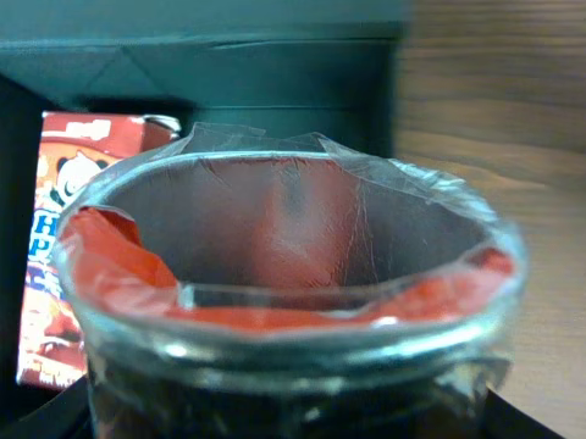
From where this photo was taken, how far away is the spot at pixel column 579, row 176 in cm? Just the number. 23.3
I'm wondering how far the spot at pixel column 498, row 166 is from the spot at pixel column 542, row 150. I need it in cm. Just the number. 2.6
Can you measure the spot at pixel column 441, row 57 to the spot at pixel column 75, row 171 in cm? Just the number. 21.6
